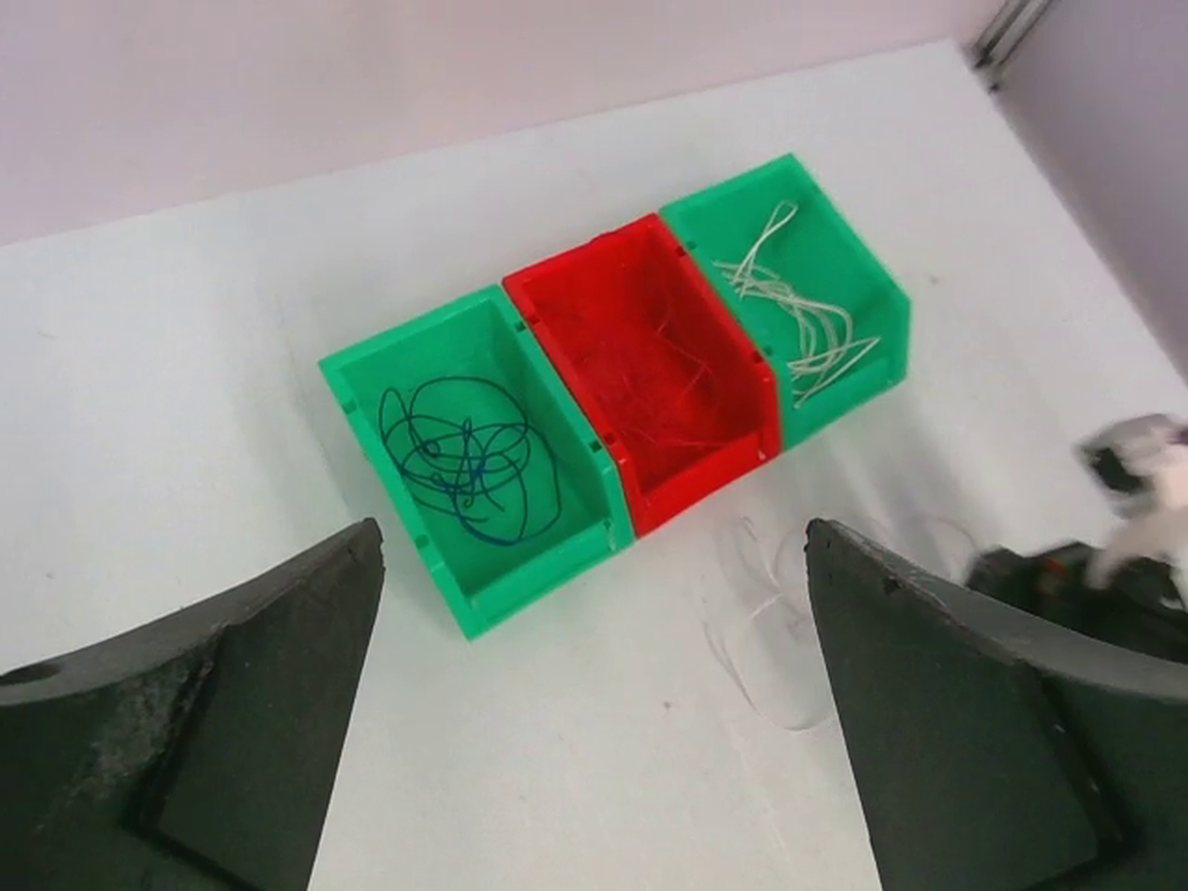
Please estimate the real-world length of the red bin, taking its longest visible dimension. Use a full sentence.
Answer: Along its longest axis, the red bin measures 17.9 cm.
how far is it the tabletop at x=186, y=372 to the red bin at x=557, y=284
Use a full sentence.
Answer: The segment joining the tabletop and the red bin has a length of 25.6 cm.
Checking: how far is the tabletop from my camera right now? Use a full sentence.
Answer: From where the picture was taken, the tabletop is about 48.2 cm away.
